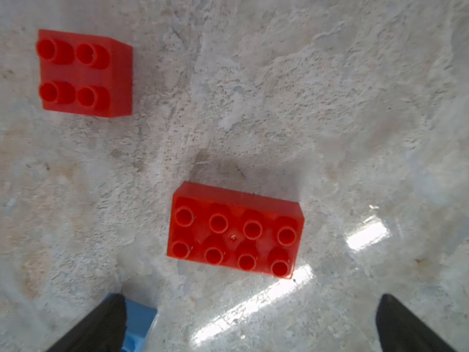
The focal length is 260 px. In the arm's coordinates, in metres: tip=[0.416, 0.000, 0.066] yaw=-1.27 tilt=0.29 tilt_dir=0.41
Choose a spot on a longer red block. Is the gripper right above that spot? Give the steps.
Longer red block: pixel (234, 229)
Going straight down, the gripper lands at: (260, 259)
Offset right in the image ≈ -0.012 m
Offset up in the image ≈ 0.013 m
Image right, in the arm's axes = (cos(yaw), sin(yaw)) = (cos(-1.27), sin(-1.27)) = (0.296, -0.955)
Image up, in the arm's axes = (-sin(yaw), cos(yaw)) = (0.955, 0.296)
Move = offset right · image right + offset up · image up = -0.012 · (0.296, -0.955) + 0.013 · (0.955, 0.296) = (0.009, 0.015) m
Target = tip + move = (0.416, 0.000) + (0.009, 0.015) = (0.425, 0.015) m
Length of the move = √(0.009² + 0.015²) = 0.017 m
Lined up (within 0.02 m)? 0.017 < 0.02, so yes
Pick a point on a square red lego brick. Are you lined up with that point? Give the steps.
Square red lego brick: pixel (85, 62)
Going straight down, the gripper lands at: (260, 259)
Offset right in the image ≈ -0.074 m
Offset up in the image ≈ 0.085 m
Image right, in the arm's axes = (cos(yaw), sin(yaw)) = (cos(-1.27), sin(-1.27)) = (0.296, -0.955)
Image up, in the arm's axes = (-sin(yaw), cos(yaw)) = (0.955, 0.296)
Move = offset right · image right + offset up · image up = -0.074 · (0.296, -0.955) + 0.085 · (0.955, 0.296) = (0.059, 0.096) m
Target = tip + move = (0.416, 0.000) + (0.059, 0.096) = (0.475, 0.096) m
Length of the move = √(0.059² + 0.096²) = 0.113 m
Lined up (within 0.02 m)? 0.113 ≥ 0.02, so no
